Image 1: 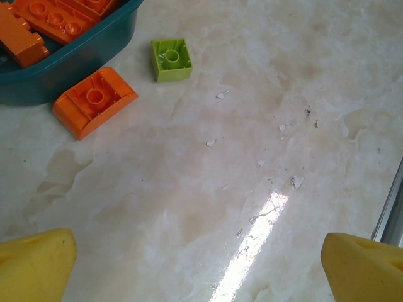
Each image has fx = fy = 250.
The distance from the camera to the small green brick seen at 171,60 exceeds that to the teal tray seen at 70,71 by 5.2cm.
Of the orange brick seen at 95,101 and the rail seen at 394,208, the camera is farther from the rail.
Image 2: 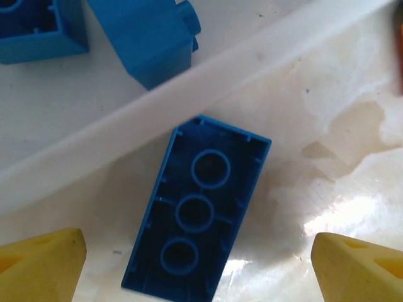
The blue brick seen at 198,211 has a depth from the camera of 8.8cm.
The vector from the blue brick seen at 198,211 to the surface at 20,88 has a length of 8.3cm.
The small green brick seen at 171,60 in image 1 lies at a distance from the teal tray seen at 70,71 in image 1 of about 9.0cm.
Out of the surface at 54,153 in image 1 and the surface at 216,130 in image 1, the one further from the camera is the surface at 216,130 in image 1.
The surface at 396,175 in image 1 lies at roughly 28.6cm from the camera.
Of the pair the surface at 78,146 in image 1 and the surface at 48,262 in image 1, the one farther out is the surface at 78,146 in image 1.
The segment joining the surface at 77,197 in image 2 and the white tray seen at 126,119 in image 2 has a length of 3.8cm.
